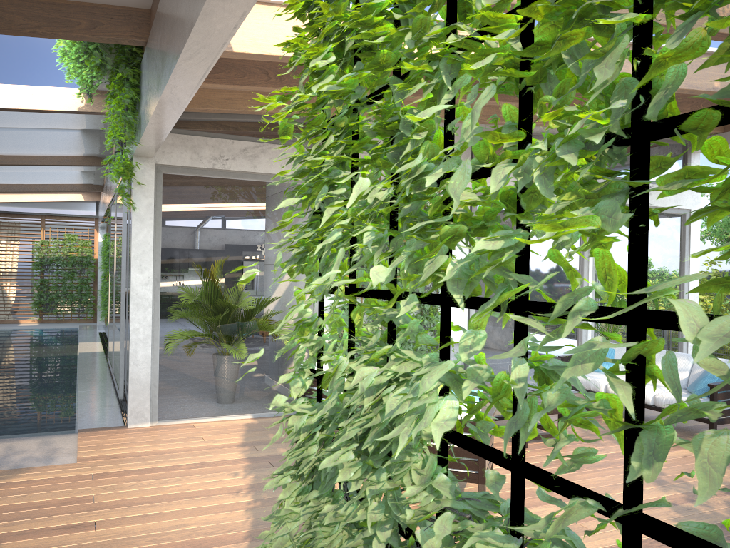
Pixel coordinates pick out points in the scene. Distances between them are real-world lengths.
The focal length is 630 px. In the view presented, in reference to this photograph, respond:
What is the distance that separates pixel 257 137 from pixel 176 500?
3.95 metres

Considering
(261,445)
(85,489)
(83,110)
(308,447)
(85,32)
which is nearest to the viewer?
(308,447)

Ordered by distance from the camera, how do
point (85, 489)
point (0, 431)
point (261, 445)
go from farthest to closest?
point (0, 431)
point (261, 445)
point (85, 489)

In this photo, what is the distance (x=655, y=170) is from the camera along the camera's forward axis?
72 cm

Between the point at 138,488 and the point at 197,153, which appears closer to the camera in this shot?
the point at 138,488

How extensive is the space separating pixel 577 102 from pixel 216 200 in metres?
4.03

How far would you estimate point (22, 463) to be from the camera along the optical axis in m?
5.12

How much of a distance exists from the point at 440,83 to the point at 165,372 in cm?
600

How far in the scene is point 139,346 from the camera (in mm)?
6339

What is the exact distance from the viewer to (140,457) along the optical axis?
5339 millimetres

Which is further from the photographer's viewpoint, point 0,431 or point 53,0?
point 0,431

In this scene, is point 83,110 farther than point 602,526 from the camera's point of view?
Yes

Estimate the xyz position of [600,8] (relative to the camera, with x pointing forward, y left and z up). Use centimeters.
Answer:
(74, -27, 31)

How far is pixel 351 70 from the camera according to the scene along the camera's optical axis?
5.12 ft

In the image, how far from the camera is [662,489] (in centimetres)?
478

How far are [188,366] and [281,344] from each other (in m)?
1.02

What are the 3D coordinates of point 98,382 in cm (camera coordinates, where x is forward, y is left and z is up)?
(890, 376, -153)

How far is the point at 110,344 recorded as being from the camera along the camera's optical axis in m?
10.2

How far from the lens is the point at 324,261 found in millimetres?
1509

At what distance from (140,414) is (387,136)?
5822 millimetres

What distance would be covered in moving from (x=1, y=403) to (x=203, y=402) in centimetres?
294

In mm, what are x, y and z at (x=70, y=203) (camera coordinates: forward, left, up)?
(18295, 8510, 2053)

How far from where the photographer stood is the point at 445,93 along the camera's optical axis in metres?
1.03
